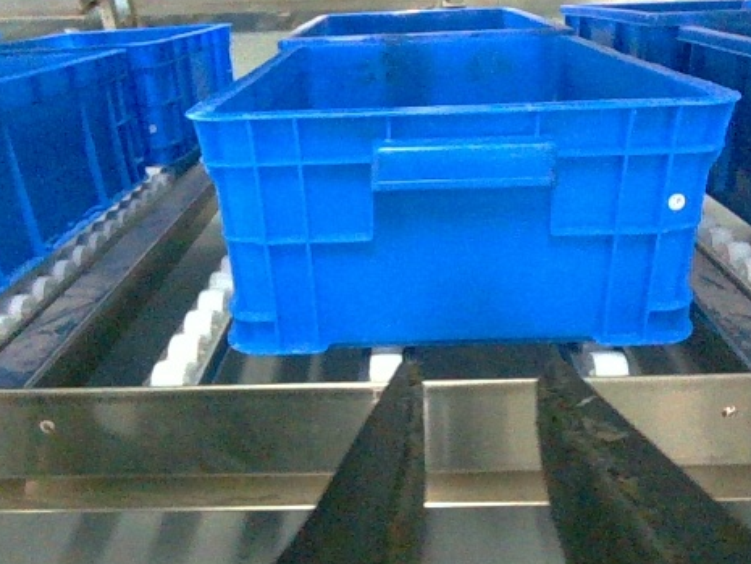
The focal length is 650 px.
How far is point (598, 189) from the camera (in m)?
0.38
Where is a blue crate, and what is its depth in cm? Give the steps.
Pixel: (367, 162)
Edge pixels: (221, 198), (705, 185)
Size in pixels = √((705 - 221)² + (198 - 185)²) = 484 px
Physical size ≈ 29.1 cm
Distance = focal length · physical size / size in pixels = 650 · 29.1 / 484 = 39.1 cm
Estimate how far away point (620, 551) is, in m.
0.07
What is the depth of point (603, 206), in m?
0.38
